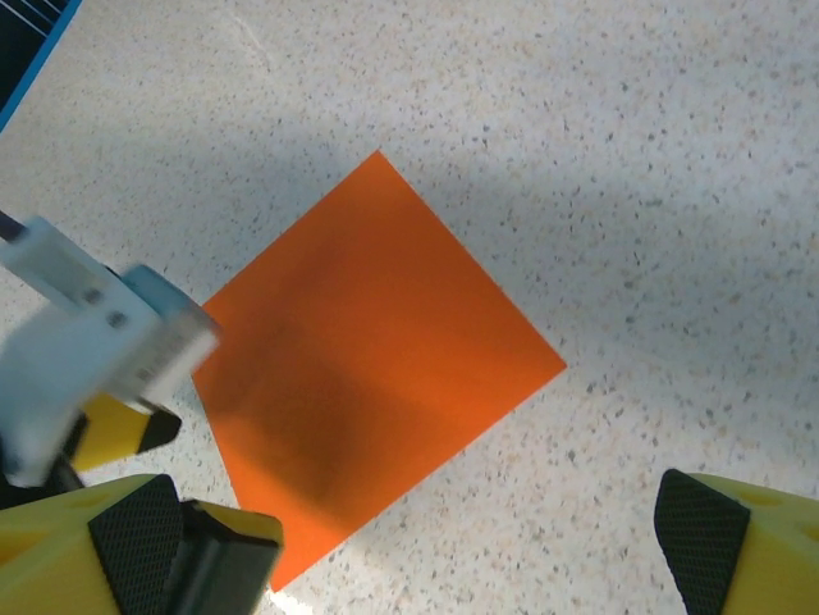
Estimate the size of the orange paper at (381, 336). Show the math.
True size ≈ 19.0 cm
Endpoints: (227, 473), (472, 257)
Apparent size = sqrt((472 - 227)^2 + (473 - 257)^2) = 327 px
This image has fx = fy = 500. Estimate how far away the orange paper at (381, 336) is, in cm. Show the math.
Depth = focal length * true size / apparent size = 500 * 19.0 / 327 = 29.1 cm
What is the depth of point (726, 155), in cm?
23.8
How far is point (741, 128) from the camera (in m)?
0.239
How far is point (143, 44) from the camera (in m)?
0.511
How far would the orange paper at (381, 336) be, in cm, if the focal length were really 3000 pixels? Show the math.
Depth = focal length * true size / apparent size = 3000 * 19.0 / 327 = 174.3 cm
